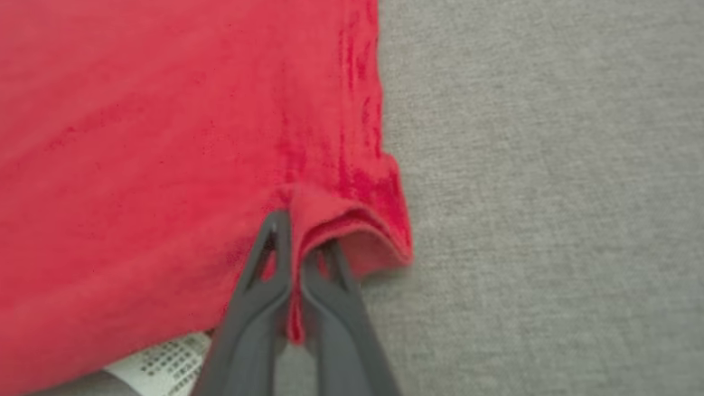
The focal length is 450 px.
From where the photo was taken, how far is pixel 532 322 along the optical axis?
13.0cm

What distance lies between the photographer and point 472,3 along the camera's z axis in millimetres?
202

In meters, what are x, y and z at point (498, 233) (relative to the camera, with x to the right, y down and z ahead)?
(0.045, 0.011, 0.143)

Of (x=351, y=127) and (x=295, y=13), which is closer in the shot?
(x=351, y=127)

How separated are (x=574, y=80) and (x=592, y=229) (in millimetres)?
62

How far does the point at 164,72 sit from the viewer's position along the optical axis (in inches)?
7.70

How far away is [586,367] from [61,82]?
23.9cm

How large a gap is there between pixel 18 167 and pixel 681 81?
263mm

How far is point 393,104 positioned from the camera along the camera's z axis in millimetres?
173

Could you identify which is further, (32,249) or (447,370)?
(32,249)

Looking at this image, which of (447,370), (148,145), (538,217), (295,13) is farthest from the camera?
(295,13)

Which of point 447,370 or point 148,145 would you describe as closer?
point 447,370

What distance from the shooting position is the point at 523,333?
12.8 centimetres

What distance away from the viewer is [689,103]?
0.164m

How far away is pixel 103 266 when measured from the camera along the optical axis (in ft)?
0.477

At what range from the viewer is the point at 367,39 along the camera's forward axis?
0.189 m

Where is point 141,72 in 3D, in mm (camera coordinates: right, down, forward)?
(-98, -59, 197)

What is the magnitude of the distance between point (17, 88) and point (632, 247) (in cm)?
26.6

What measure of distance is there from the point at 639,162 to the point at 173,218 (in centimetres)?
15.8

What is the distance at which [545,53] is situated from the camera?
0.182 meters

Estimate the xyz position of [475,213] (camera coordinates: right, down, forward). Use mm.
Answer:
(39, 5, 147)

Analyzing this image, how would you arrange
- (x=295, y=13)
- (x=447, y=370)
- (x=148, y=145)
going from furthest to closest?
(x=295, y=13)
(x=148, y=145)
(x=447, y=370)

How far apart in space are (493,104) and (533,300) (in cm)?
7.4
